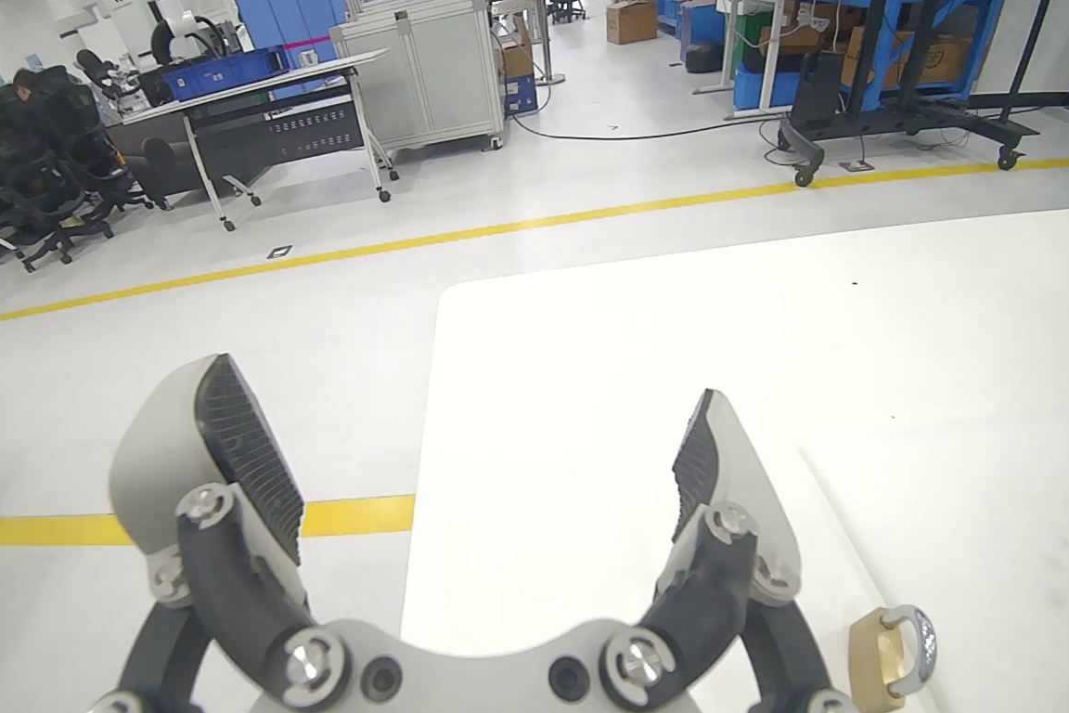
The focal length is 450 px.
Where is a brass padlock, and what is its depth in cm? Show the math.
Pixel: (879, 666)
Edges: (888, 608), (897, 708)
Apparent size = √((897 − 888)² + (708 − 608)²) = 100 px
True size ≈ 4.4 cm
Depth = focal length × true size / apparent size = 450 × 4.4 / 100 = 19.8 cm
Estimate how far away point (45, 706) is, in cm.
90.4
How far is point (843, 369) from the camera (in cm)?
34.4
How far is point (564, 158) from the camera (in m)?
2.52
